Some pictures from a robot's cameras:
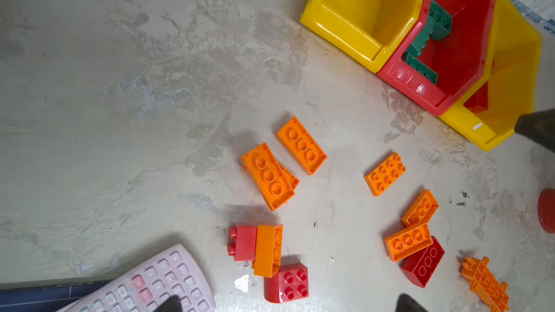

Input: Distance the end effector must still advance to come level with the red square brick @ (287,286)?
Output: 10.5 centimeters
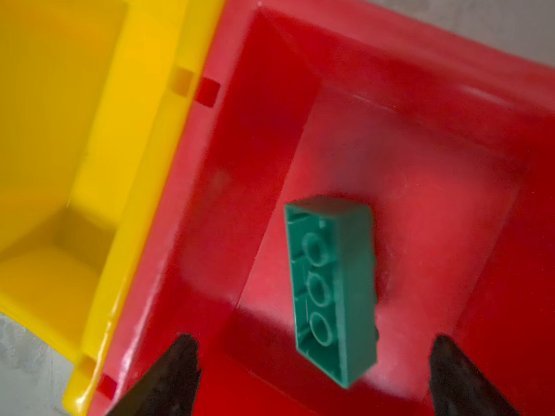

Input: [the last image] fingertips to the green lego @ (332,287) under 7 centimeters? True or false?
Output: True
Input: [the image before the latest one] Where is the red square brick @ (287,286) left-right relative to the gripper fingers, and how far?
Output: Right: 0.2 centimeters
